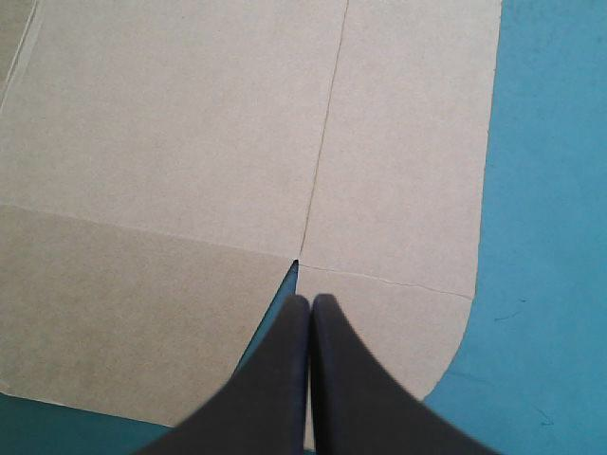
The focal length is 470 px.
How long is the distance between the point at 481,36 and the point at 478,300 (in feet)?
0.548

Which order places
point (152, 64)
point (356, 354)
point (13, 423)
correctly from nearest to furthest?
point (356, 354)
point (13, 423)
point (152, 64)

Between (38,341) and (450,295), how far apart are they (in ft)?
0.734

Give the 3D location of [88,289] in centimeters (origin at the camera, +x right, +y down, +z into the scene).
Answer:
(-11.6, 4.6, 25.6)

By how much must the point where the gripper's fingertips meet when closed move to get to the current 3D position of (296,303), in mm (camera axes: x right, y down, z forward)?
(-3, -9, -11)

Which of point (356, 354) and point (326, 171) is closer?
point (356, 354)

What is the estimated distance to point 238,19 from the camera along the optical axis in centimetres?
29.9

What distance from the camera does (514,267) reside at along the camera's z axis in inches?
10.65

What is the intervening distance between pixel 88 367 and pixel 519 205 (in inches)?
10.08

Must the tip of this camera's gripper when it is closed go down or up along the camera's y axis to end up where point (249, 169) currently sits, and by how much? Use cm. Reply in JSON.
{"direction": "up", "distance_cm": 5.4}

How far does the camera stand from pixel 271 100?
11.30 inches

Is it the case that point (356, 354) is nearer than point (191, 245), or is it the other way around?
point (356, 354)

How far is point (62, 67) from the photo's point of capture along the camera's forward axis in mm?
285

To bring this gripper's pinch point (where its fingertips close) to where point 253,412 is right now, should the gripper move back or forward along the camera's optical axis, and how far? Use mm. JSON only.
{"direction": "back", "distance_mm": 53}

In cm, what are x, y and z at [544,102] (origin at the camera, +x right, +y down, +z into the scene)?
(15.1, -6.4, 29.4)

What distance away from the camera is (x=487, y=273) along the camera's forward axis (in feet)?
0.882

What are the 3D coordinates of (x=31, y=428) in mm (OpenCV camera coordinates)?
(-138, 114, 240)

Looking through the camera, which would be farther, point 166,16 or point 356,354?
point 166,16

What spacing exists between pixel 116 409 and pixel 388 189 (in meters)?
0.189

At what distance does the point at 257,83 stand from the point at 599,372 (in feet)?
0.837

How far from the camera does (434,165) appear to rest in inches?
11.11

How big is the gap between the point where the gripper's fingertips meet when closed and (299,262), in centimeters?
14.2

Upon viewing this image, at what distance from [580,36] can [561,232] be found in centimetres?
13.2

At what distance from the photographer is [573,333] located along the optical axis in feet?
0.864

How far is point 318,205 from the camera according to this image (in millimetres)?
273

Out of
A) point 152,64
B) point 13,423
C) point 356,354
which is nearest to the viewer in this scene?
point 356,354

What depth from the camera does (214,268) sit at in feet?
0.858
